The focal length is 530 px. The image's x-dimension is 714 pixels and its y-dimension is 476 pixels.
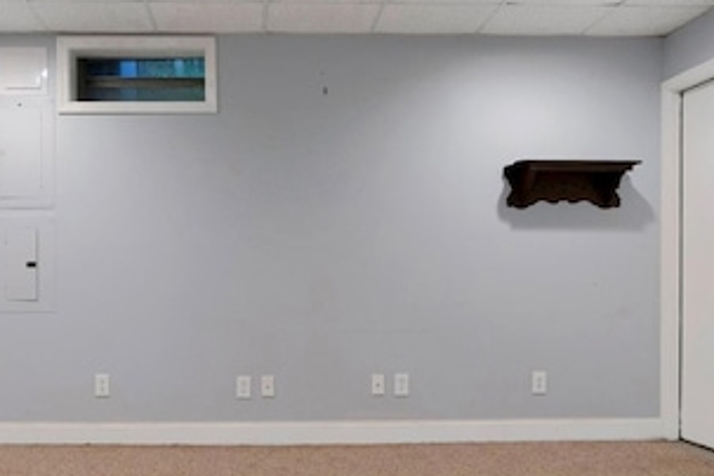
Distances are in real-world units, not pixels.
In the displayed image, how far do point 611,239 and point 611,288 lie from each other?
0.30 meters

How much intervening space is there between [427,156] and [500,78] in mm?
650

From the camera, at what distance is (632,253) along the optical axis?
11.8 feet

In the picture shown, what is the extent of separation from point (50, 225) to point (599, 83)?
11.3 feet

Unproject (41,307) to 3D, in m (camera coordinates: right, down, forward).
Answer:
(-1.92, 0.42, 2.80)

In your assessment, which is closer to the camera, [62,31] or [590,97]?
[62,31]

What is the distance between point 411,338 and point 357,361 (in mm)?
358

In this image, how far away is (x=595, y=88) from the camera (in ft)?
12.0

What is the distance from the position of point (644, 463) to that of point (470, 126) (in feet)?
6.79

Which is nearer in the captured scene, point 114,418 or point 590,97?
point 114,418

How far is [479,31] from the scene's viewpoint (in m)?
3.47

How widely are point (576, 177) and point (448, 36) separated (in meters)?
1.14

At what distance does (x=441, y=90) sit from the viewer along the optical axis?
343cm

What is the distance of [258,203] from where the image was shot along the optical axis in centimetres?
315

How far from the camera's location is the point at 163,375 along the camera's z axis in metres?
2.91

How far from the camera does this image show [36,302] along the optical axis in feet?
9.17

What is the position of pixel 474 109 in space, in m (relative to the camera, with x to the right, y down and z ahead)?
(0.63, -0.76, 3.48)

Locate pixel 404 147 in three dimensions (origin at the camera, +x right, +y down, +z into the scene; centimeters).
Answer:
(21, -53, 336)

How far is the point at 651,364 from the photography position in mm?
3558

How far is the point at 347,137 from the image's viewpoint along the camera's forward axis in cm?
329
